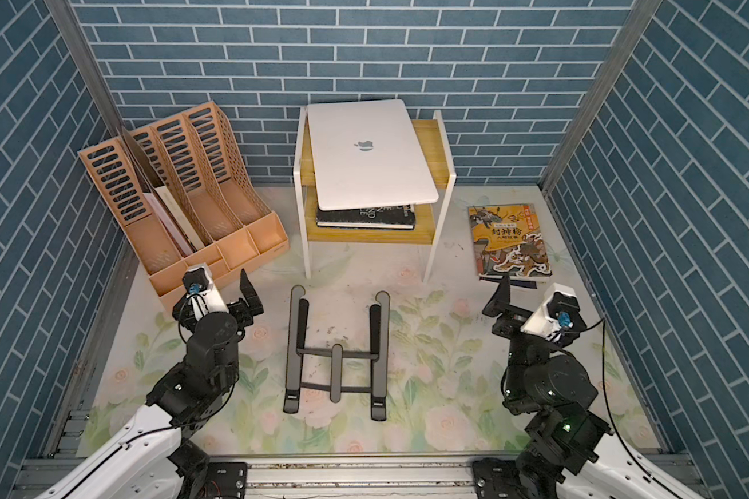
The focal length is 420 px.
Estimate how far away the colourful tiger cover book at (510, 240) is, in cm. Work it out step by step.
True size ≈ 17.5 cm
Edge pixels: (475, 243), (544, 238)
Size in pixels = √((544 - 475)² + (243 - 238)²) = 69 px
Depth = focal length · true size / size in pixels = 420 · 17.5 / 69 = 106.5 cm
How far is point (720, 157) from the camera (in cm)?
71.7
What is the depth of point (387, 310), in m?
0.86
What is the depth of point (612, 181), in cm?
98.8
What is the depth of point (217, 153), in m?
1.14
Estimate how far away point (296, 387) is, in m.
0.85
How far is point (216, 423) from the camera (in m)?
0.82
